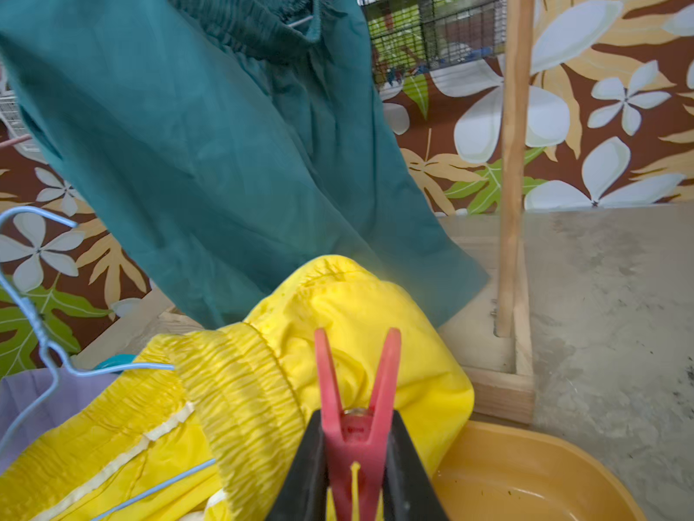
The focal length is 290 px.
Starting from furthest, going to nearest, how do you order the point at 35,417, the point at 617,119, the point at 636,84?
1. the point at 617,119
2. the point at 636,84
3. the point at 35,417

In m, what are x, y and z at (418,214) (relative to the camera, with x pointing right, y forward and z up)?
(0.107, 0.430, 0.064)

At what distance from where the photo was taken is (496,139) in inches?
21.26

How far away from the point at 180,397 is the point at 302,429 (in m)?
0.13

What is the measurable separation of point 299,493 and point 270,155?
179 millimetres

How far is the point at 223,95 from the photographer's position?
16.9cm

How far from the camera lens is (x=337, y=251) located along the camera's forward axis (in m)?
0.25

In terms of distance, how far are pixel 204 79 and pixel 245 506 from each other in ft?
0.67

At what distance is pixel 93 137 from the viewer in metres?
0.15

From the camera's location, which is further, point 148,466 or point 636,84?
point 636,84

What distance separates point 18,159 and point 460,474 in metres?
0.86

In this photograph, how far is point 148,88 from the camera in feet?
0.51

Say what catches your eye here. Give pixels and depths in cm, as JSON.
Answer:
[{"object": "red-pink clothespin", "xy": [357, 450], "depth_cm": 7.7}]

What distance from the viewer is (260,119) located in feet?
0.62

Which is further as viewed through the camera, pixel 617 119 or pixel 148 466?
pixel 617 119

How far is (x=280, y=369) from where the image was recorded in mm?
175

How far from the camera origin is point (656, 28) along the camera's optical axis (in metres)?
0.39

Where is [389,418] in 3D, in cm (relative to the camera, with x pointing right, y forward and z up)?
(1.2, 7.9, -4.0)
